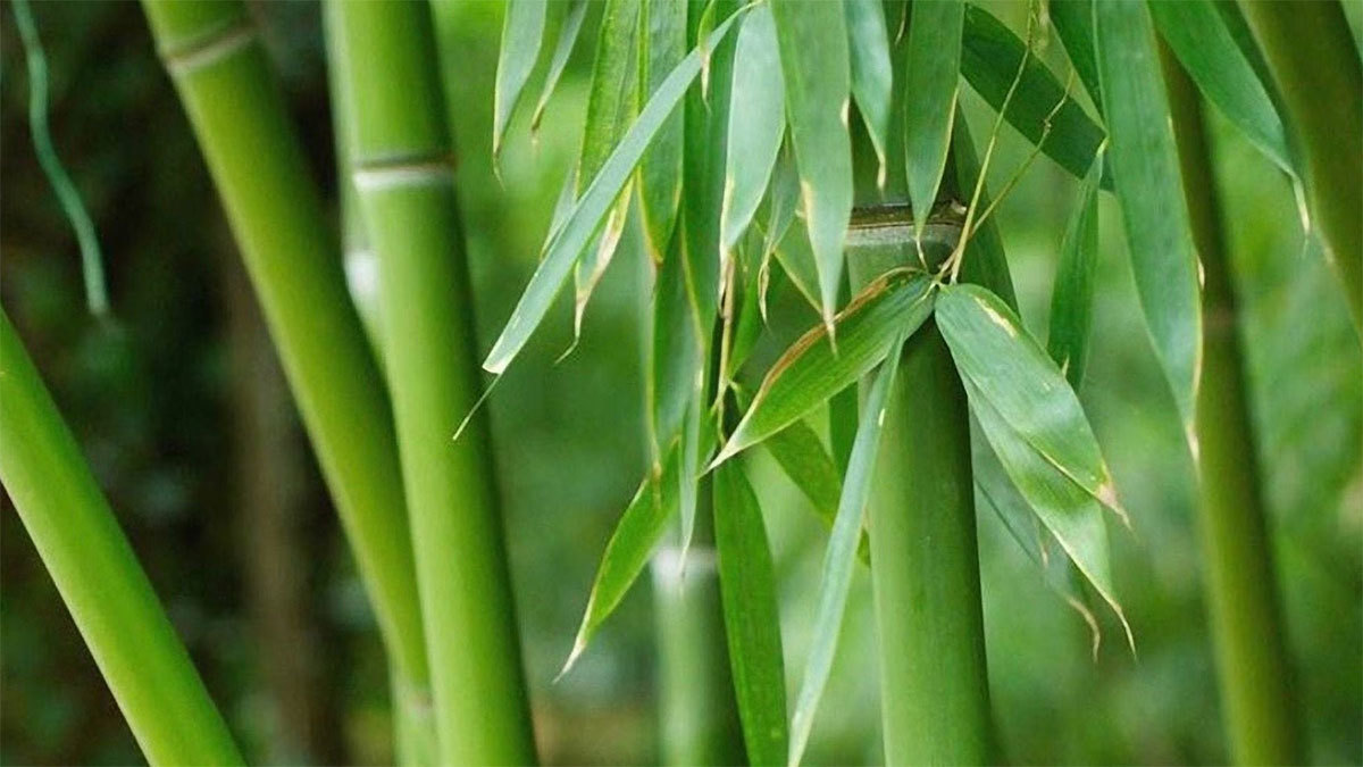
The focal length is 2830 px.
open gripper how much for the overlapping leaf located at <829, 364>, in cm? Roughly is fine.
About 2 centimetres across.
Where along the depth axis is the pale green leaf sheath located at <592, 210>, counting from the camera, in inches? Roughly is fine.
Its depth is about 29 inches.
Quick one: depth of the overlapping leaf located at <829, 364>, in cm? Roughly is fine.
76 centimetres from the camera.
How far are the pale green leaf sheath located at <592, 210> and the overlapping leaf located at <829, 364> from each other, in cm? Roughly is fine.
~8 centimetres
